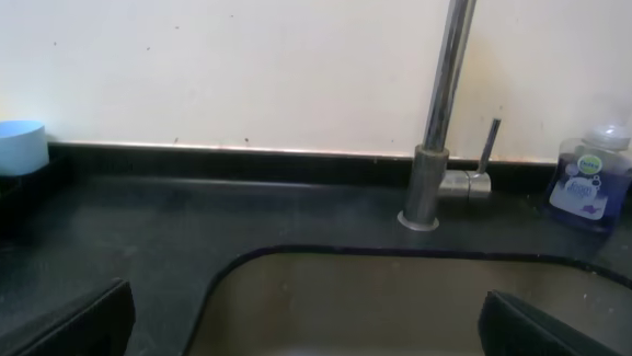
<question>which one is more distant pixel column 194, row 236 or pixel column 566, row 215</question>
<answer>Pixel column 566, row 215.</answer>
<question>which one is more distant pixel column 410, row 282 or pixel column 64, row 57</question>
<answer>Pixel column 64, row 57.</answer>
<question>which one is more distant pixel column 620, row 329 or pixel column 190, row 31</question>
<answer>Pixel column 190, row 31.</answer>
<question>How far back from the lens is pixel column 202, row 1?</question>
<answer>Approximately 42.2 centimetres.</answer>
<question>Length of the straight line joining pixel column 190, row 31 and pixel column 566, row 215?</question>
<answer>Approximately 52.6 centimetres.</answer>
